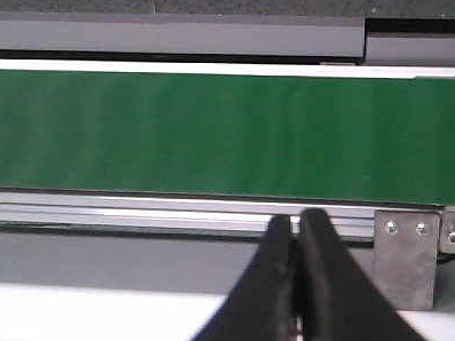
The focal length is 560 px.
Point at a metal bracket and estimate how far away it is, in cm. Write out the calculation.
Position in the image: (405, 235)
Edges: (374, 260), (436, 260)
Apparent size = 436 - 374 = 62 px
Physical size ≈ 3.3 cm
Distance = focal length * physical size / apparent size = 560 * 3.3 / 62 = 29.8 cm
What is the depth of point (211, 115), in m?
0.378
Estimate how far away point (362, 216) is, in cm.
29.7
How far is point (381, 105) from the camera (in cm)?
38.6
